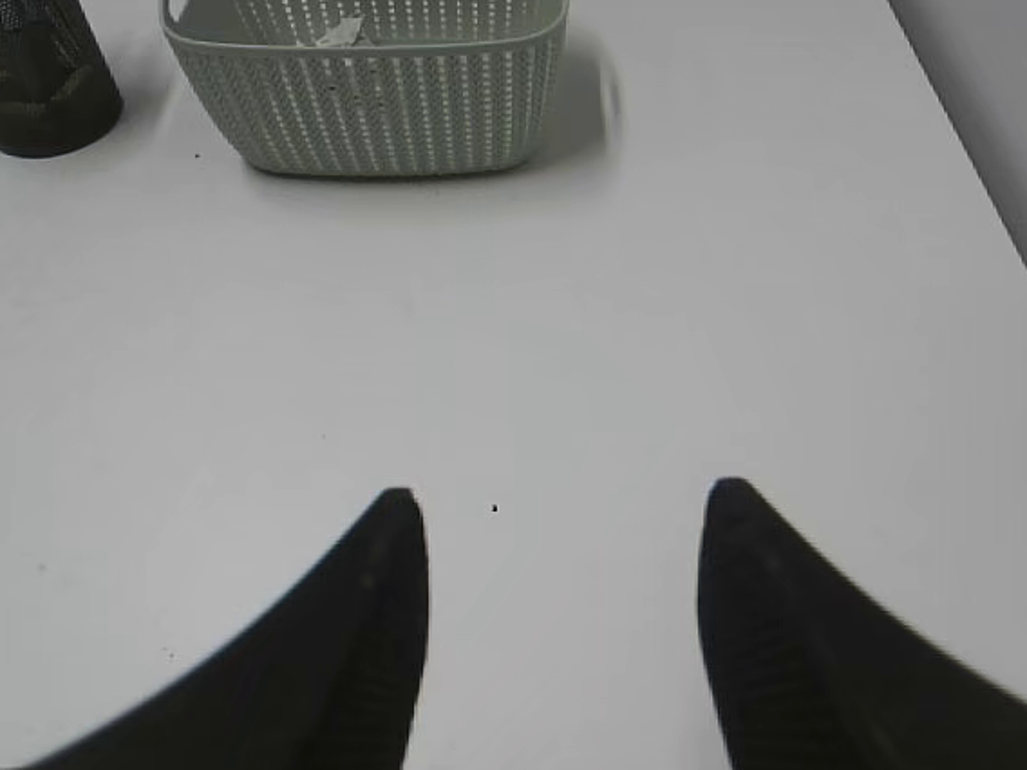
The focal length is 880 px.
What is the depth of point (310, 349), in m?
0.422
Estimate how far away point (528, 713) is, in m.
0.319
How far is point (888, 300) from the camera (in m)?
0.440
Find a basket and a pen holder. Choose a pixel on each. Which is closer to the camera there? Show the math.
Basket: pixel (375, 69), depth ~ 43.0 cm
Pen holder: pixel (38, 62), depth ~ 47.8 cm
Compare the depths: 43.0 < 47.8
Answer: basket
